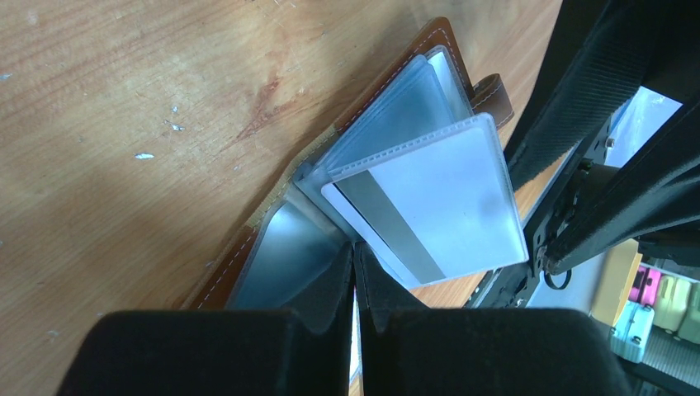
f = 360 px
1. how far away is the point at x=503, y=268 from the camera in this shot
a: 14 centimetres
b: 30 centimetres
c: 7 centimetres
b
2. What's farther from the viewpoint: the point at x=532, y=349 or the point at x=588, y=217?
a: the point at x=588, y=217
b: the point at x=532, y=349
a
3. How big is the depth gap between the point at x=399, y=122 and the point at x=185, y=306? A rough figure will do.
2 centimetres
